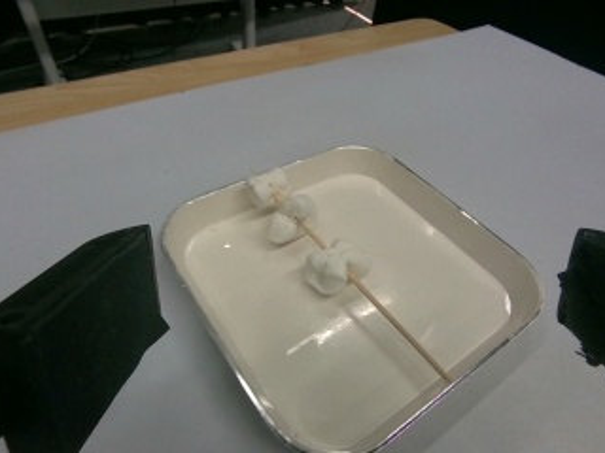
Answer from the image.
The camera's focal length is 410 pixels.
Prompt: Please tell me the depth of the skewer at (392, 319) as seen from the camera. A rough figure will do. Reply in plain English.
Response: The distance between the lens and the skewer at (392, 319) is 182mm.

Prompt: Please tell me the depth of pixel (551, 174) as seen from the camera. A rough figure will do. Reply in plain English.
Response: The distance between the lens and pixel (551, 174) is 289mm.

Prompt: Please tell me the depth of pixel (390, 78) as seen from the camera. A rough figure will do. Reply in plain English.
Response: The distance between the lens and pixel (390, 78) is 376mm.

Prompt: Please tell me the depth of pixel (377, 125) as seen from the camera. A rough figure will do. Reply in plain English.
Response: The distance between the lens and pixel (377, 125) is 318mm.

